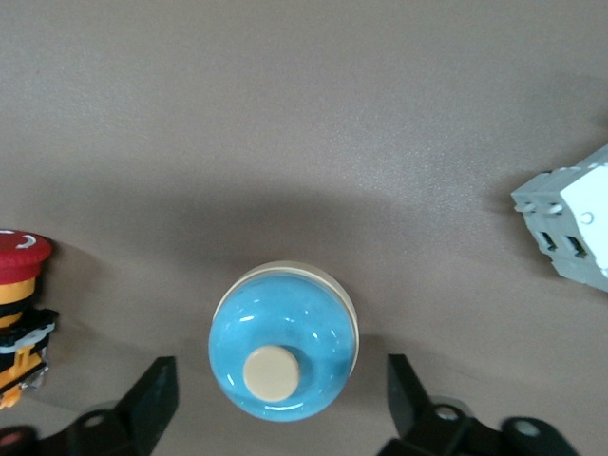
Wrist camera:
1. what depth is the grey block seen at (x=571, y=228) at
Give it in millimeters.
126 mm.
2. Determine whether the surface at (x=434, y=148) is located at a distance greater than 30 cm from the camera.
No.
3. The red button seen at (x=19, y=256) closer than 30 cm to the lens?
Yes.
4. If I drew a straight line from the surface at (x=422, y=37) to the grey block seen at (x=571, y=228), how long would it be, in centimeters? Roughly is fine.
9 cm.
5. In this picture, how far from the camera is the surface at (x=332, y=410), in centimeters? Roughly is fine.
17 cm.
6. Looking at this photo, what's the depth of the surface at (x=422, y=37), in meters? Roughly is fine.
0.15 m.
